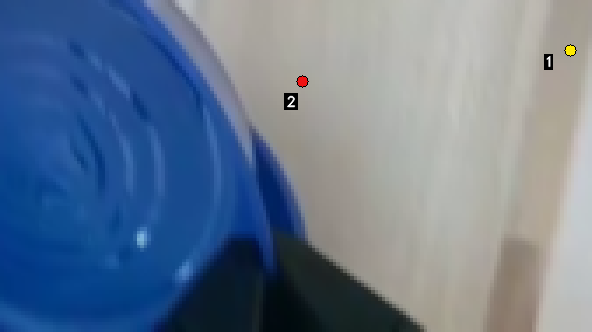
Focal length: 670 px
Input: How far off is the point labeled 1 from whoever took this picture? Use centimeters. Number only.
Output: 34.2
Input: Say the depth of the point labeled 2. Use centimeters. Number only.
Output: 21.3
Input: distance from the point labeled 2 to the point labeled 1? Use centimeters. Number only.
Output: 18.6
